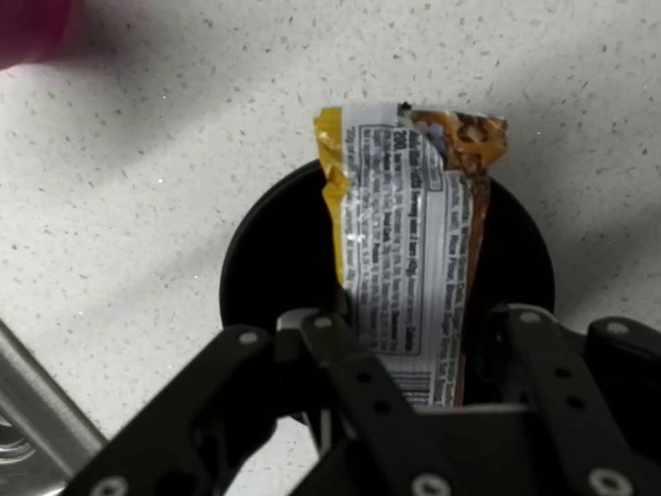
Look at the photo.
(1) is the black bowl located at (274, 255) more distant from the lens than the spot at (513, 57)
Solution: No.
